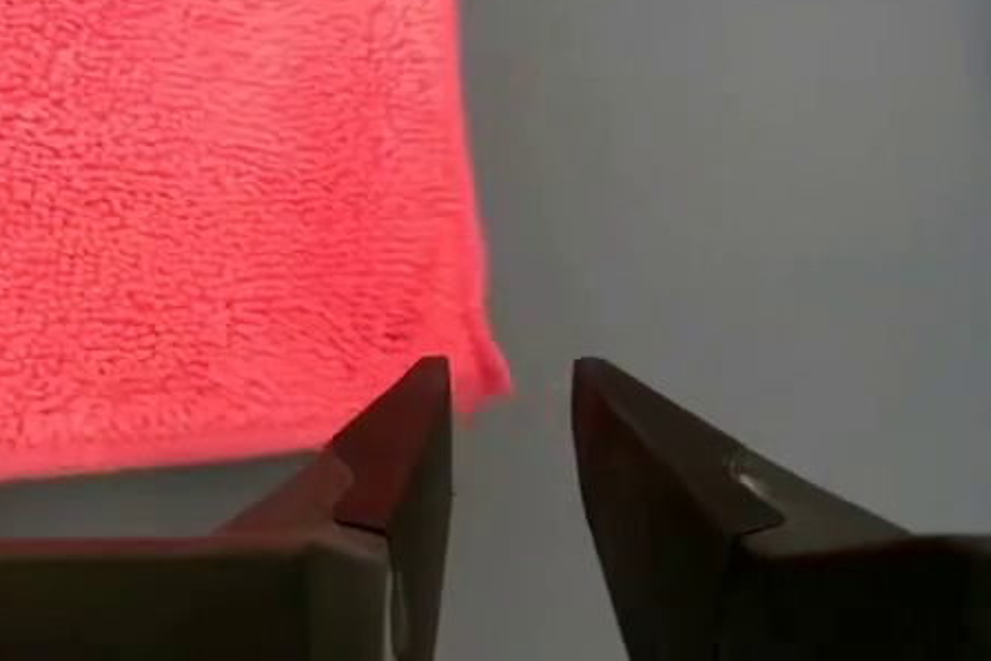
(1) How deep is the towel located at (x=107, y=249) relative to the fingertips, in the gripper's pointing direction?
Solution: 0.015 meters.
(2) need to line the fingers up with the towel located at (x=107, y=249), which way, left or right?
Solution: Left.
